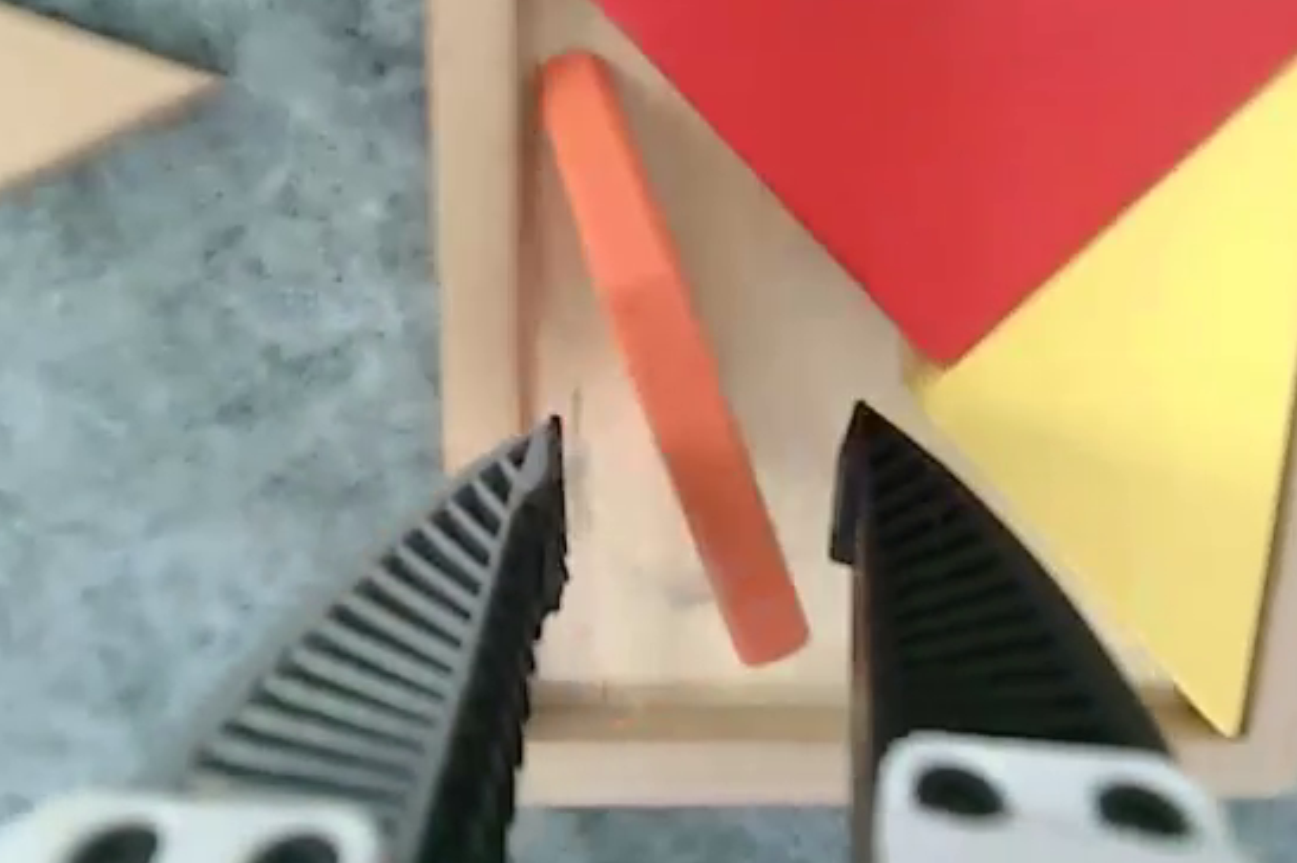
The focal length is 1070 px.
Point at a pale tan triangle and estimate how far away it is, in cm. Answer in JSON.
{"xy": [29, 107], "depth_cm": 12.7}
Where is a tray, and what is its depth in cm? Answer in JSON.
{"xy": [473, 226], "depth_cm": 13.1}
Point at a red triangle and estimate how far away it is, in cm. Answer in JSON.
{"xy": [966, 107], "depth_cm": 13.0}
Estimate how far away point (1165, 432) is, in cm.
14.2
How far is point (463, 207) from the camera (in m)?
0.13
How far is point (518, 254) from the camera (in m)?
0.13
